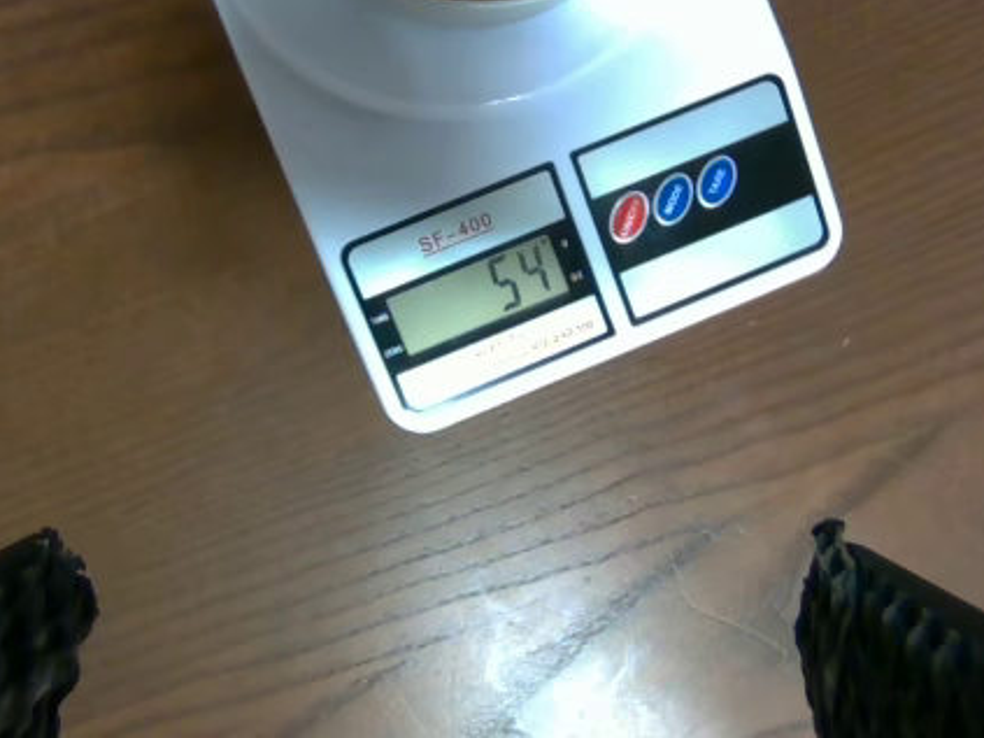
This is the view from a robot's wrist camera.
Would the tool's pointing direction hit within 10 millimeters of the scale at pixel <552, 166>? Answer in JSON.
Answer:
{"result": false}
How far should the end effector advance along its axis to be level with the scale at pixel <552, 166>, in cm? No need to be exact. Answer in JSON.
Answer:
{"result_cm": 15}
